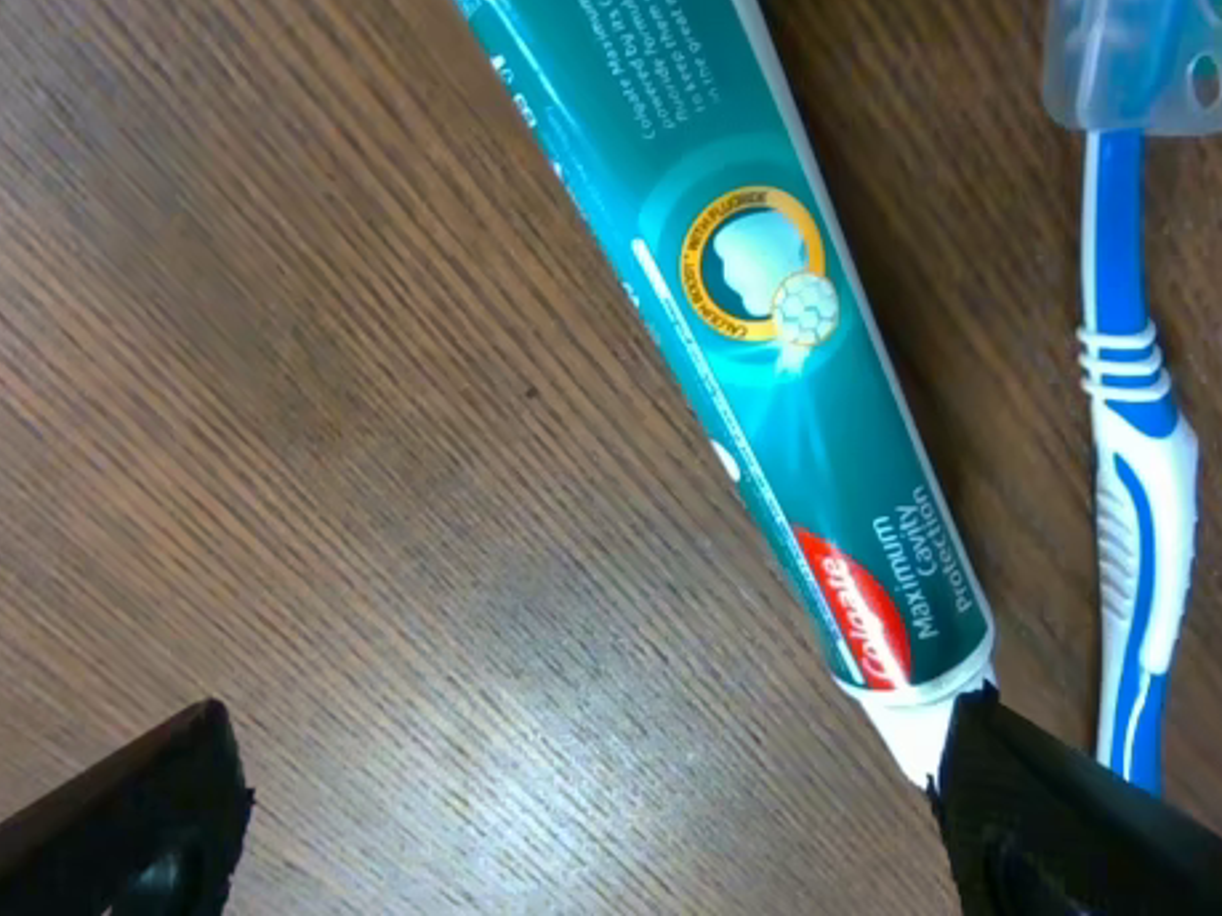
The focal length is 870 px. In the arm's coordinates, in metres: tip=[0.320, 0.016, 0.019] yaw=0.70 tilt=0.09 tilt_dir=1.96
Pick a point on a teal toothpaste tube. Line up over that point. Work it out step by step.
Teal toothpaste tube: pixel (624, 38)
Going straight down, the gripper lands at: (586, 596)
Error right in the image ~ 0.004 m
Error up in the image ~ 0.071 m
Image right, in the arm's axes = (cos(yaw), sin(yaw)) = (cos(0.70), sin(0.70)) = (0.765, 0.644)
Image up, in the arm's axes = (-sin(yaw), cos(yaw)) = (-0.644, 0.765)
Move = error right * image right + error up * image up = 0.004 * (0.765, 0.644) + 0.071 * (-0.644, 0.765) = (-0.043, 0.057) m
New position = tip + move = (0.320, 0.016) + (-0.043, 0.057) = (0.277, 0.073) m
Length of the move = sqrt((-0.043)**2 + 0.057**2) = 0.071 m
Lined up to begin with (within 0.02 m)? 0.071 >= 0.02, so no
